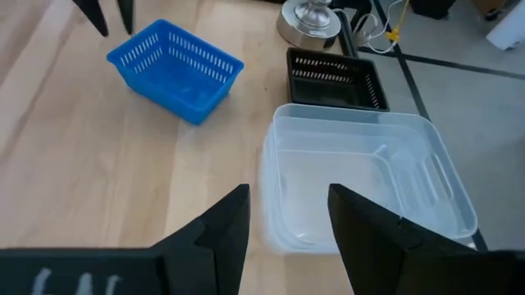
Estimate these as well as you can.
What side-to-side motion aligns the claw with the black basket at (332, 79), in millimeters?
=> right by 112 mm
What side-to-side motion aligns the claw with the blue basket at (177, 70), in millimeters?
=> left by 149 mm
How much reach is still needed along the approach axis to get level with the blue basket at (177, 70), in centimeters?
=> 34.6 cm
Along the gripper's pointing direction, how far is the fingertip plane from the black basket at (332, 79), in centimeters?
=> 39.1 cm
